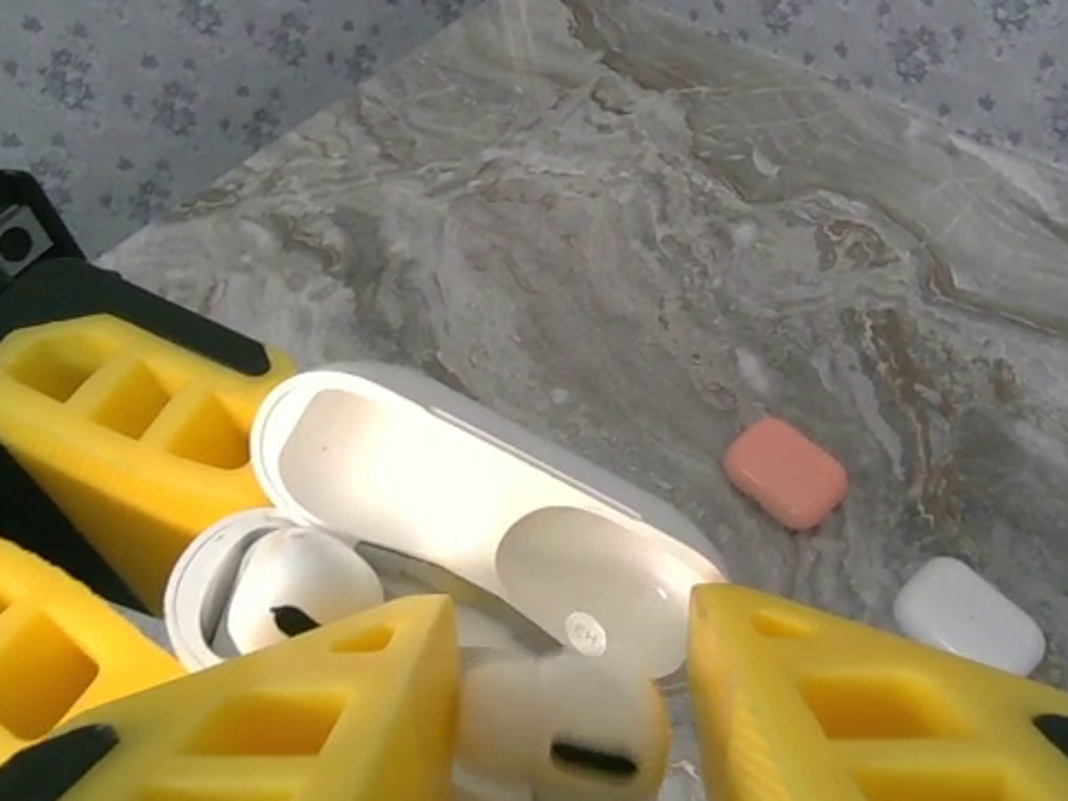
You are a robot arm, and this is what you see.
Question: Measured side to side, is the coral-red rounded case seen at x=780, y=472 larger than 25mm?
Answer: yes

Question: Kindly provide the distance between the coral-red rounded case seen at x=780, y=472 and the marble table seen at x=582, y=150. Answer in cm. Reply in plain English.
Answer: The coral-red rounded case seen at x=780, y=472 and the marble table seen at x=582, y=150 are 30.3cm apart.

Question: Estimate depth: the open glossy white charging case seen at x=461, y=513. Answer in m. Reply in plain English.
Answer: The open glossy white charging case seen at x=461, y=513 appears at a camera distance of 0.093m.

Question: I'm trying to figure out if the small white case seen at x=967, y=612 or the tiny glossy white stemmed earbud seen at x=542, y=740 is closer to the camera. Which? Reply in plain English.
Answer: Looking at the small white case seen at x=967, y=612 and the tiny glossy white stemmed earbud seen at x=542, y=740, the camera sits closer to the tiny glossy white stemmed earbud.

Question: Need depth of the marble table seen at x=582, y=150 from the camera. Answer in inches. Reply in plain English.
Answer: The camera sees the marble table seen at x=582, y=150 at a depth of 25.4in.

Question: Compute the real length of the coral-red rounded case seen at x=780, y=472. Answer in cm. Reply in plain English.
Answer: At full length, the coral-red rounded case seen at x=780, y=472 measures close to 6.0cm.

